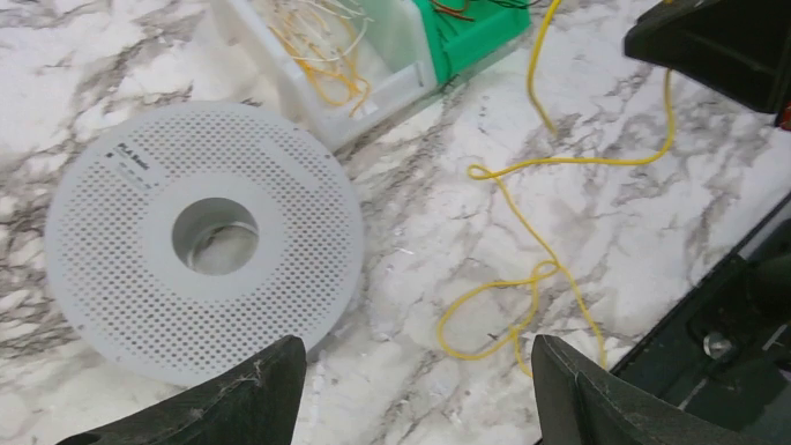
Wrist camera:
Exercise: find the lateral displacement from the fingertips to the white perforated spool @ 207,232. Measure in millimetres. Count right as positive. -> -177
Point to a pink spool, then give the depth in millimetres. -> Not visible.
